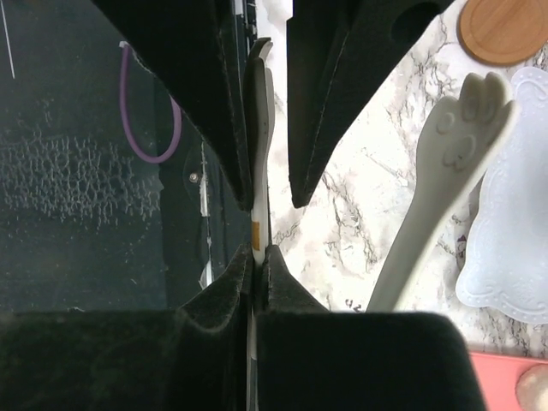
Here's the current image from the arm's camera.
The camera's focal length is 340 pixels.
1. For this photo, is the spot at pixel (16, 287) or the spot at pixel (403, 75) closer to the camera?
The spot at pixel (403, 75).
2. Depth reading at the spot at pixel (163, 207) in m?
0.423 m.
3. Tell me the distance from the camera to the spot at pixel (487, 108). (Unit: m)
0.106 m.
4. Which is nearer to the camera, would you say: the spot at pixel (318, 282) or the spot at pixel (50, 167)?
The spot at pixel (318, 282).
